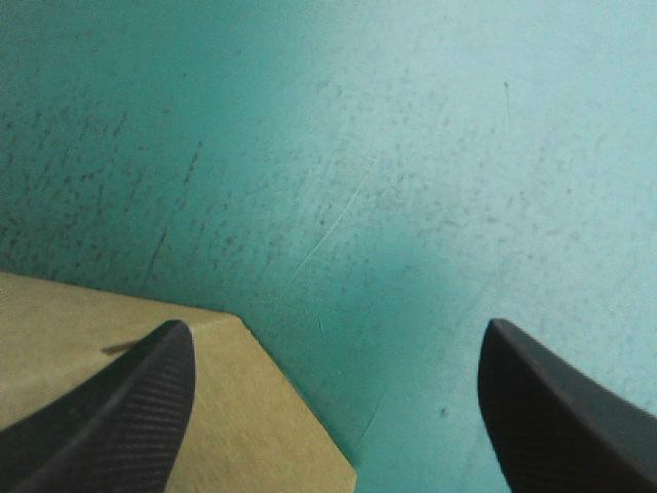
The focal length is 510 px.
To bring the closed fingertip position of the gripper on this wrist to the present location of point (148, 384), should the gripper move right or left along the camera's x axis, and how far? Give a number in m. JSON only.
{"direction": "left", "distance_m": 0.035}

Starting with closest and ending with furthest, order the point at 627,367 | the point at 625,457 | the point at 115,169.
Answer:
the point at 625,457 < the point at 627,367 < the point at 115,169

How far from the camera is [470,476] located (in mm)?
259

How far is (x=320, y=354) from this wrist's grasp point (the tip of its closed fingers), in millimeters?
153

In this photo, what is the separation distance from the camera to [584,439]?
0.08 m

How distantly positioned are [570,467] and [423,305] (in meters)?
0.18

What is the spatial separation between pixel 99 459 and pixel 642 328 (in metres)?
0.26

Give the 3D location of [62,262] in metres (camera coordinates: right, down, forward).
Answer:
(-0.149, 0.023, 0.288)

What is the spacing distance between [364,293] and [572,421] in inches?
7.44

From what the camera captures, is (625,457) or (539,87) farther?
(539,87)

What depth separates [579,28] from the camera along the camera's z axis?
258mm

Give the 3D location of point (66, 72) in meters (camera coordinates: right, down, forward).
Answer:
(-0.148, -0.085, 0.291)

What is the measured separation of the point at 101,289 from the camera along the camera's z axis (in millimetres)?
285

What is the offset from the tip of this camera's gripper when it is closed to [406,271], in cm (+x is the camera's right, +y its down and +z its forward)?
(4.0, -0.6, 14.3)

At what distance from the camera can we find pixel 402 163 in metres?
0.27

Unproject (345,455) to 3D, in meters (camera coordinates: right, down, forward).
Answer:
(0.009, 0.122, 0.266)

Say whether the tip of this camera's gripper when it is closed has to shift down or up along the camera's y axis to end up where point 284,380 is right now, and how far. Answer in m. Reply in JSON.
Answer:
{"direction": "down", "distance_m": 0.050}

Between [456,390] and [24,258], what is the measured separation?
0.25 m

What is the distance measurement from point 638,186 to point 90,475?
0.26 meters

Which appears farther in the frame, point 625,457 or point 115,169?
point 115,169

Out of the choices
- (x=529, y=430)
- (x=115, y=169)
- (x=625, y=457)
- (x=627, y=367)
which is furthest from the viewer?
(x=115, y=169)

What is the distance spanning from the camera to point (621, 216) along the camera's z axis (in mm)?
253

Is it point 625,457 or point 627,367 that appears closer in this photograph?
point 625,457

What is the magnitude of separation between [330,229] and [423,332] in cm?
7.2

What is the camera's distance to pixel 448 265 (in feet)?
0.86

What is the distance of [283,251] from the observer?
274mm

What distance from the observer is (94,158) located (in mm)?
287
